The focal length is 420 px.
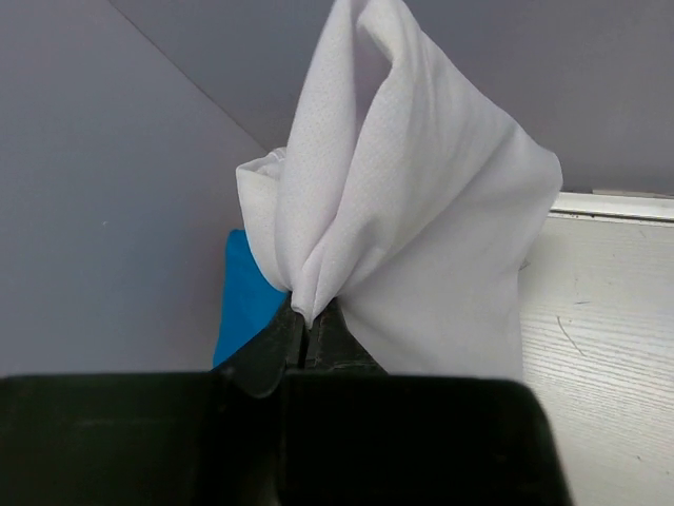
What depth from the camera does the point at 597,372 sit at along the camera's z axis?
35.4 cm

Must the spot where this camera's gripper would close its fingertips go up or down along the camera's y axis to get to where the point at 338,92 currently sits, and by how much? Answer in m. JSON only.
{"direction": "up", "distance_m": 0.066}

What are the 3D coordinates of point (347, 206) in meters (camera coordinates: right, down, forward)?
(0.005, -0.015, 0.119)

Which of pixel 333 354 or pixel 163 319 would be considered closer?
pixel 333 354

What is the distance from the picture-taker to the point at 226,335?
0.41m

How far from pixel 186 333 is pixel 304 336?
0.41 meters

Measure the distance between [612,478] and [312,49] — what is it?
0.42 m

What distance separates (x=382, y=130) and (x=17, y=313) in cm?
33.1

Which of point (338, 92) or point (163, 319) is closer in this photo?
point (338, 92)

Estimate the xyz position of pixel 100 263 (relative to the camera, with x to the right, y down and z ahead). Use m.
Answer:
(-0.205, 0.005, 0.368)

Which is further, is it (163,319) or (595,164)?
(163,319)

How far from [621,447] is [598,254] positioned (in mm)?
164

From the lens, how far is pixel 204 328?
49.7cm

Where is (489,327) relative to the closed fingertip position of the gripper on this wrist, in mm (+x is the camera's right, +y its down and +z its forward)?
(93, 22, 75)

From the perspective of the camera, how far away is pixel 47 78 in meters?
0.31

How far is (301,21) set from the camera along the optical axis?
0.972 feet

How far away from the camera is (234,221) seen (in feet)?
1.69

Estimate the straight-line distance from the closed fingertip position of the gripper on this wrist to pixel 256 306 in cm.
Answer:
26.2

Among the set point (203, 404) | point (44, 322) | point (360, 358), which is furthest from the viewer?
point (44, 322)

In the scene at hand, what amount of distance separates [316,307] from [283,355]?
0.03 meters

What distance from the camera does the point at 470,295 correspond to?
8.32 inches

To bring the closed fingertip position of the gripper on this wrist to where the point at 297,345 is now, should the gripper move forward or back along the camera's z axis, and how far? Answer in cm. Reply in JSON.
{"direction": "back", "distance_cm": 5.4}

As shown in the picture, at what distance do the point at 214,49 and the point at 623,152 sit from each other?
1.178 feet

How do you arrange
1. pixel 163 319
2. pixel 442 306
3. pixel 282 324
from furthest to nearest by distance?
1. pixel 163 319
2. pixel 442 306
3. pixel 282 324

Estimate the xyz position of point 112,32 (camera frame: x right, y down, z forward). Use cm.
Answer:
(-18.3, -19.0, 34.5)

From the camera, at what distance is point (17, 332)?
1.038 ft

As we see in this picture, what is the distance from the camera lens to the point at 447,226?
0.636 feet
